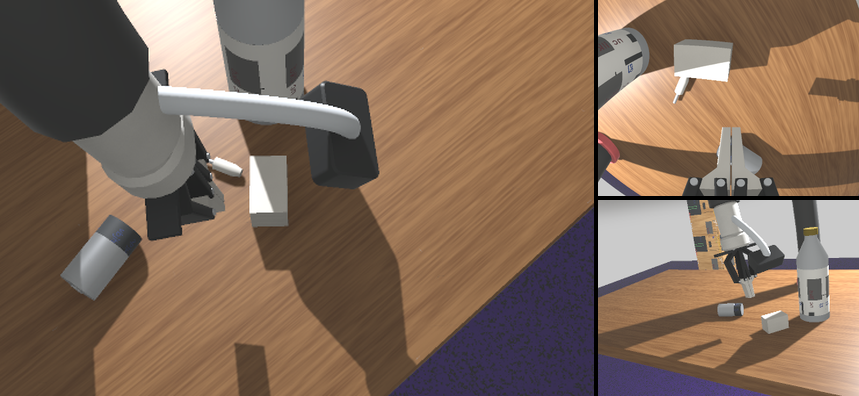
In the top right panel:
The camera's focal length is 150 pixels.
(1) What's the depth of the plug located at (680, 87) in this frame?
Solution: 16.9 cm
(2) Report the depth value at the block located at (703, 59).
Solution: 13.0 cm
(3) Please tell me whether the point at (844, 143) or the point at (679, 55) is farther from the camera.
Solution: the point at (844, 143)
